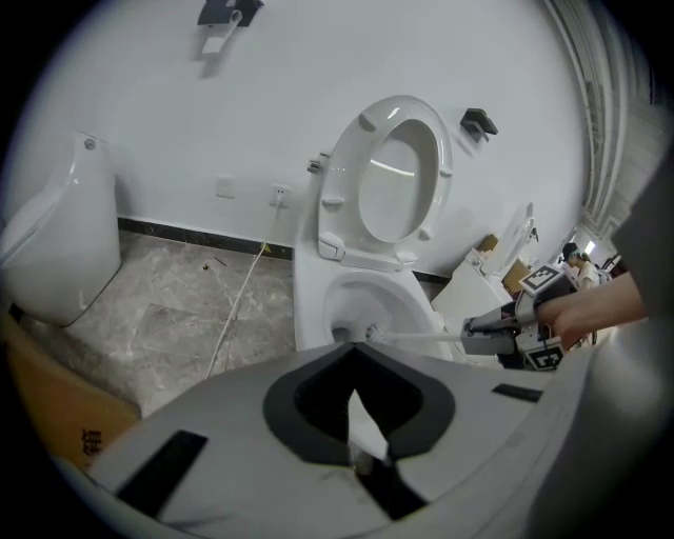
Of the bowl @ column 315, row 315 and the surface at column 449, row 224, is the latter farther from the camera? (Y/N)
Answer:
Y.
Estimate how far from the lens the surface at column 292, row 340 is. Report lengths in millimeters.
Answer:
Approximately 562 millimeters.
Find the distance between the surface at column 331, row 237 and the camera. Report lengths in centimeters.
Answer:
Approximately 36.4 centimeters.
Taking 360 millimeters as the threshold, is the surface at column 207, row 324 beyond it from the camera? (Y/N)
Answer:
Y.
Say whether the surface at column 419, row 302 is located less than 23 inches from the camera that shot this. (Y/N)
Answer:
Y.
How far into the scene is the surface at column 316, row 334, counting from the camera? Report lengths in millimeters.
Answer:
Approximately 238 millimeters.
